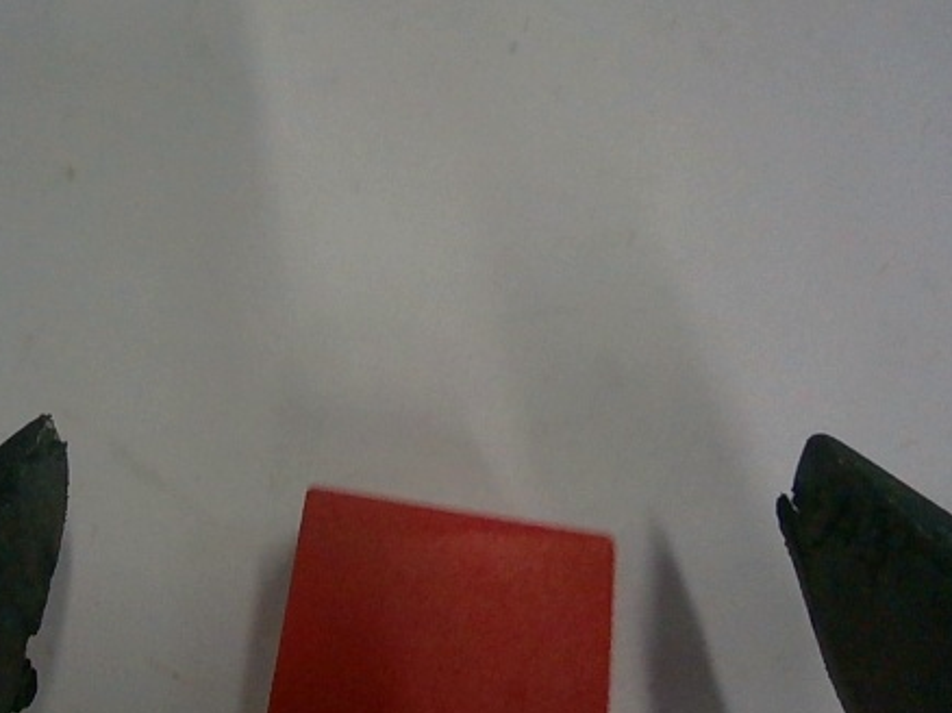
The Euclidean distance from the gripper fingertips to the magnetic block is 0.022 meters.
